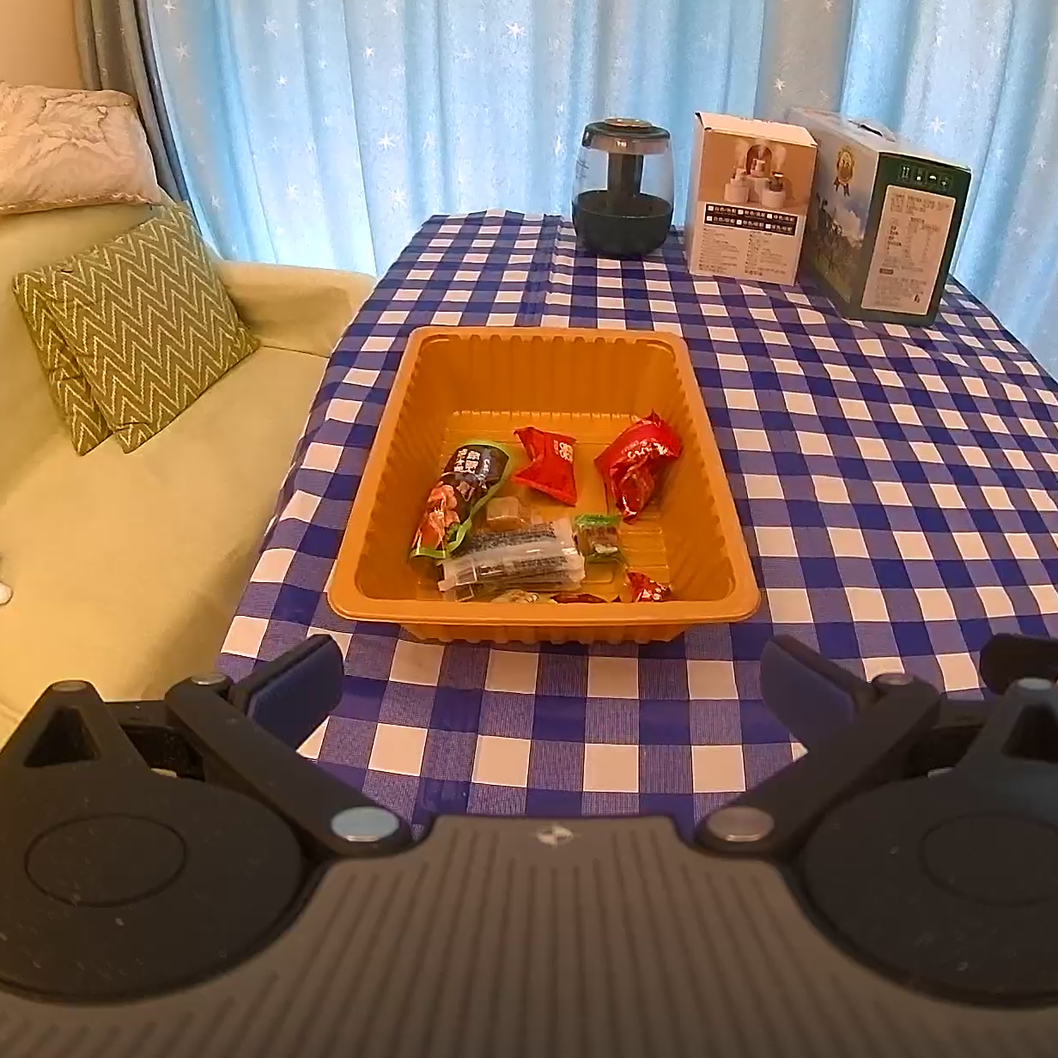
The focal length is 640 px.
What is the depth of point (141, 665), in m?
0.724
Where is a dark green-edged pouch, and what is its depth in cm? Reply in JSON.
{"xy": [458, 501], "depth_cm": 40.4}
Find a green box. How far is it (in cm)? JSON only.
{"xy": [887, 217], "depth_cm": 58.7}
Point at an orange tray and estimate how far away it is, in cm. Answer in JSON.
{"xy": [545, 355], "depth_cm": 50.3}
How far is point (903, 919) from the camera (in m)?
0.041
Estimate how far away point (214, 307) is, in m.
1.140
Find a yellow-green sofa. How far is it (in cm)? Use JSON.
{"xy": [99, 492], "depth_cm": 92.7}
